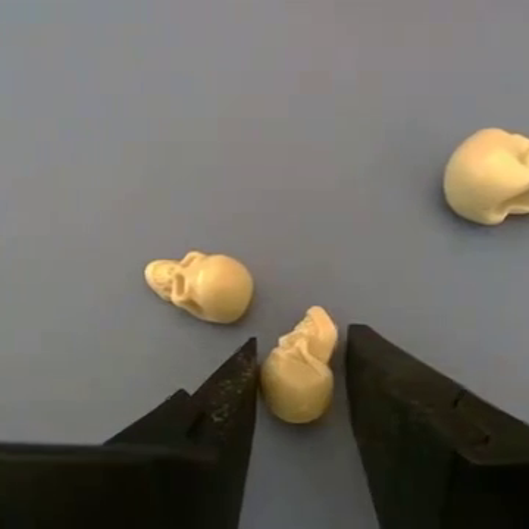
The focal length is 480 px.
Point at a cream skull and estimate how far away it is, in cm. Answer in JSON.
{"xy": [507, 177], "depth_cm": 10.5}
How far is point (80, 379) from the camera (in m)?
0.11
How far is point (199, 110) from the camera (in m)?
0.13
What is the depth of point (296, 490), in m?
0.10
